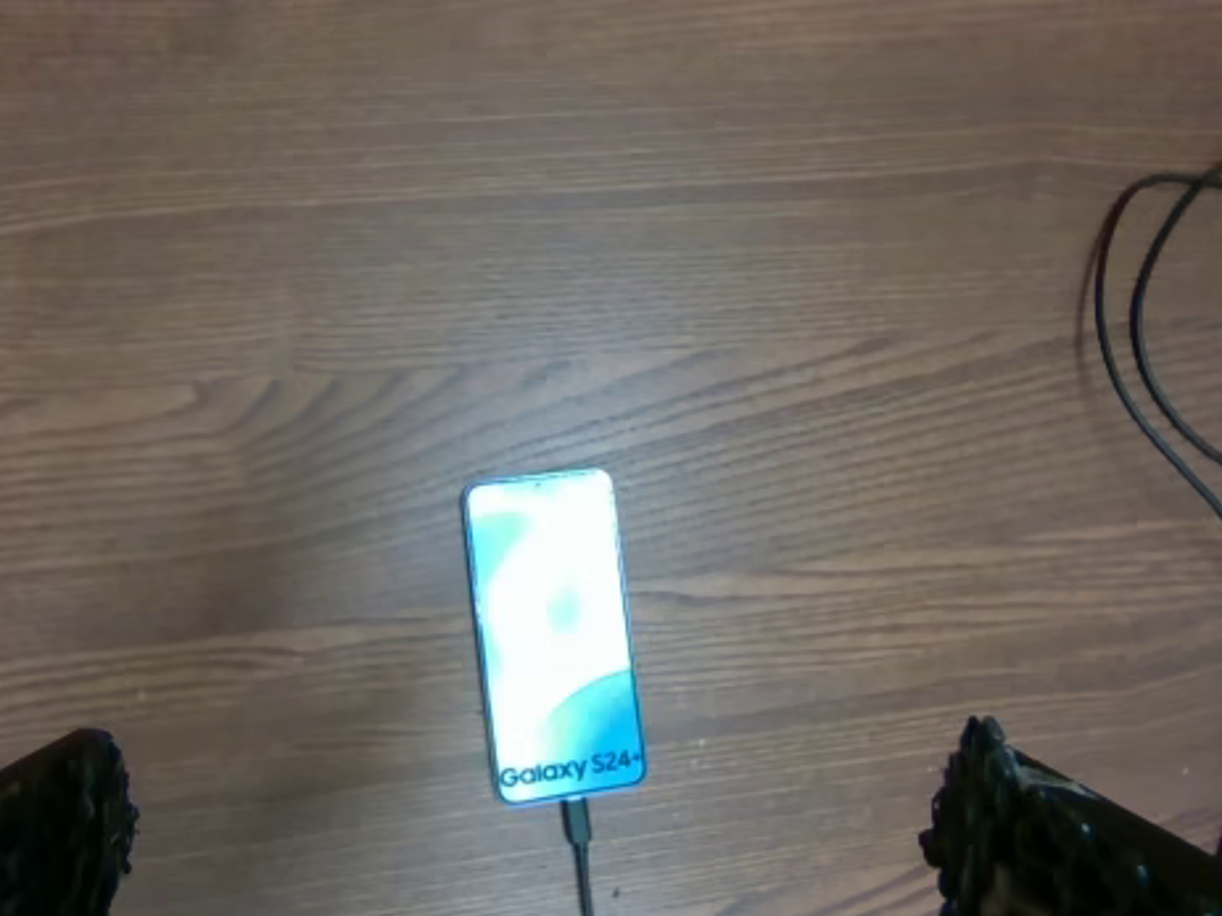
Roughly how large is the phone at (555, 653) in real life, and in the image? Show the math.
Actual span ≈ 15.8 cm
Edges: (535, 475), (572, 795)
Apparent span = √((572 − 535)² + (795 − 475)²) = 322 px
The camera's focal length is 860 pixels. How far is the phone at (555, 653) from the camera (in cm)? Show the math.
Depth = focal length × actual span / apparent span = 860 × 15.8 / 322 = 42.2 cm
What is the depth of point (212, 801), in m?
0.40
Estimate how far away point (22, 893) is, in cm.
7.9
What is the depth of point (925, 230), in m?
0.49
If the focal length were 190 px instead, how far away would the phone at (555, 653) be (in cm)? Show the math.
Depth = focal length × actual span / apparent span = 190 × 15.8 / 322 = 9.3 cm
